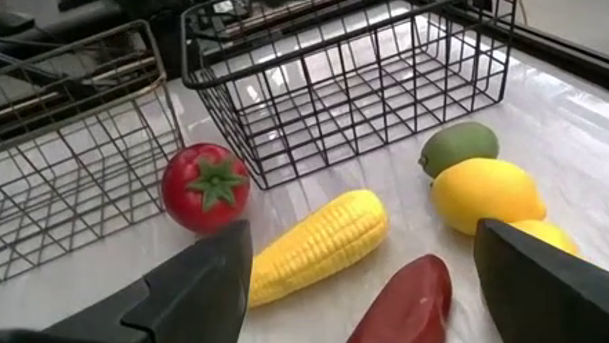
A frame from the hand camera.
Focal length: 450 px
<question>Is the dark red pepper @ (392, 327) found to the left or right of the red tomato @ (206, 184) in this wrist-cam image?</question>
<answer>right</answer>
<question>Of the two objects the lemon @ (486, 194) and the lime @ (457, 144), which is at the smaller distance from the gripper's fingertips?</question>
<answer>lemon</answer>
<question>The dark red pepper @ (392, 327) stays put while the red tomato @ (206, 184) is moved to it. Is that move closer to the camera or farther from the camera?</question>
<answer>closer</answer>
